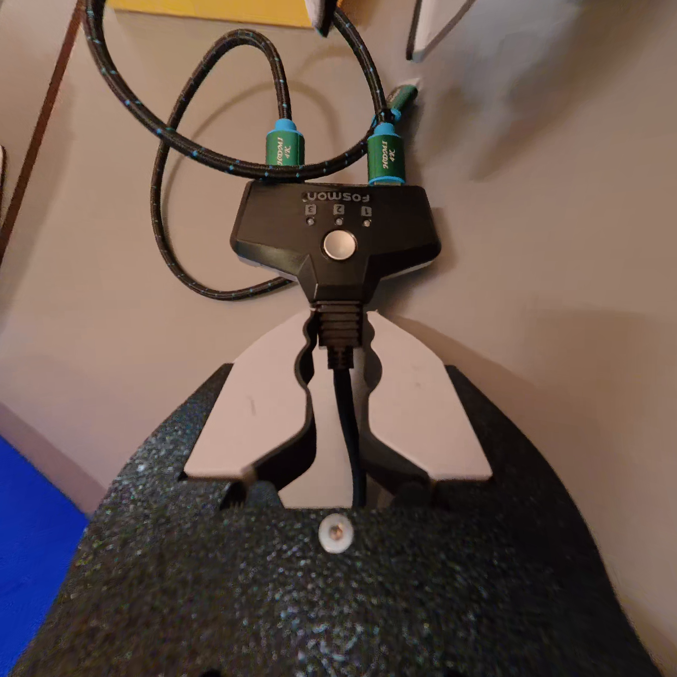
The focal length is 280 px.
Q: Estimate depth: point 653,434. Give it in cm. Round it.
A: 13 cm
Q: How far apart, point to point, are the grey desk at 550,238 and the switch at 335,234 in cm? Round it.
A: 11 cm
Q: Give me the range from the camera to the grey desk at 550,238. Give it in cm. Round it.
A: 15 cm
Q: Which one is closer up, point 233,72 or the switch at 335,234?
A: the switch at 335,234
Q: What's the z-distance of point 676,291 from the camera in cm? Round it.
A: 13 cm
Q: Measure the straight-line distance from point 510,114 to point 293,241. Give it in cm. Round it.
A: 15 cm
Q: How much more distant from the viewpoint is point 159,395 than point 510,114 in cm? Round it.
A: 5 cm
